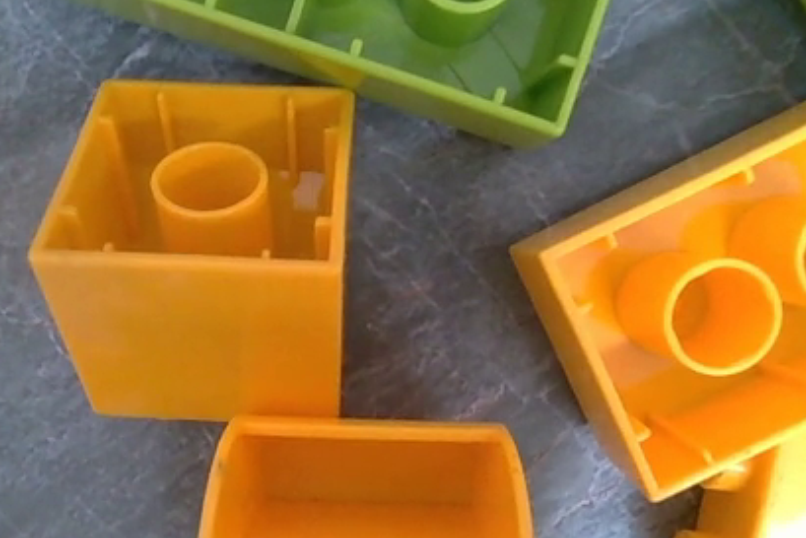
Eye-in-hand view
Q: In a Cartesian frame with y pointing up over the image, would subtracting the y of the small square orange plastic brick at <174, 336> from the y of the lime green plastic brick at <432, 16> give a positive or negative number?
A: positive
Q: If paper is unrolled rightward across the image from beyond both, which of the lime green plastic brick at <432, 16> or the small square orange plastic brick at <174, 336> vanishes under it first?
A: the small square orange plastic brick
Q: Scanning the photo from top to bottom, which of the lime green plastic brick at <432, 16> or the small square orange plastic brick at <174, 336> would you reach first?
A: the lime green plastic brick
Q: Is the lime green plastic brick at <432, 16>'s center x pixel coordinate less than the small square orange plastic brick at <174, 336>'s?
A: no
